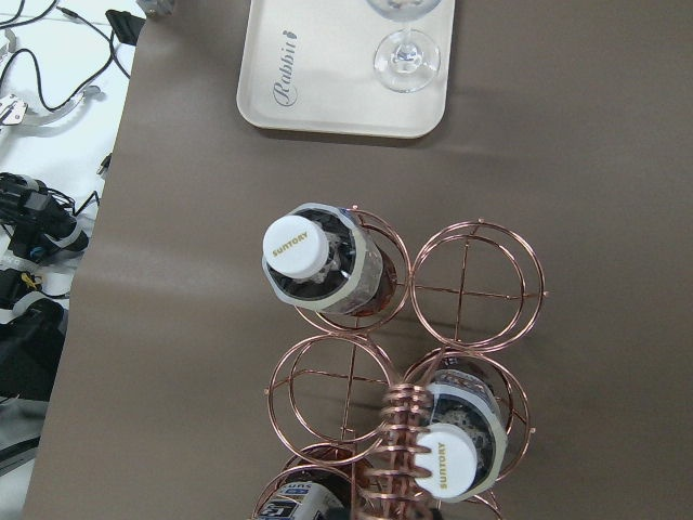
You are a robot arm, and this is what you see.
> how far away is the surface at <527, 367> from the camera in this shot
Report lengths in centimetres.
about 48.2 centimetres
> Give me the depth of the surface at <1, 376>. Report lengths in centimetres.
about 51.8 centimetres
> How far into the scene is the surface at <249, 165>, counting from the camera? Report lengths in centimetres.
about 54.3 centimetres
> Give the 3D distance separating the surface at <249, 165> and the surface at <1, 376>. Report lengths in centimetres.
about 33.7 centimetres
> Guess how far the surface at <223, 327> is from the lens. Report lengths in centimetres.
about 52.3 centimetres
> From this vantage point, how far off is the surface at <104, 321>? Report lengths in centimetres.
about 53.7 centimetres
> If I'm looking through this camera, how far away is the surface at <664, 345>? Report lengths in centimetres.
about 47.0 centimetres
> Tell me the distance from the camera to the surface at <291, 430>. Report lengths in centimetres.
about 50.1 centimetres
